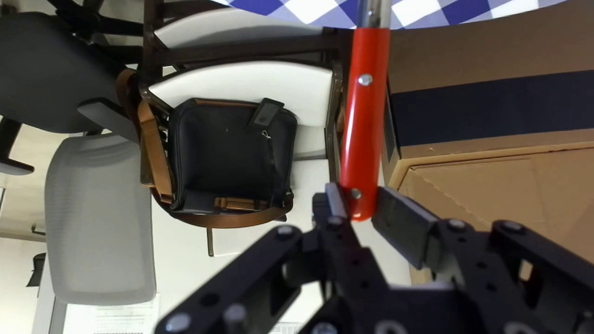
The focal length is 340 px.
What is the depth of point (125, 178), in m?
1.20
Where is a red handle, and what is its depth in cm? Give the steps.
Location: (365, 101)
Edges: (354, 220), (373, 28)
Size in the image = sqrt((373 - 354)^2 + (220 - 28)^2) = 193 px
Physical size: about 8.8 cm
Depth = focal length * physical size / size in the image = 340 * 8.8 / 193 = 15.5 cm
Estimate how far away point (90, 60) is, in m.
0.93
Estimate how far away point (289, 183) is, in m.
1.20
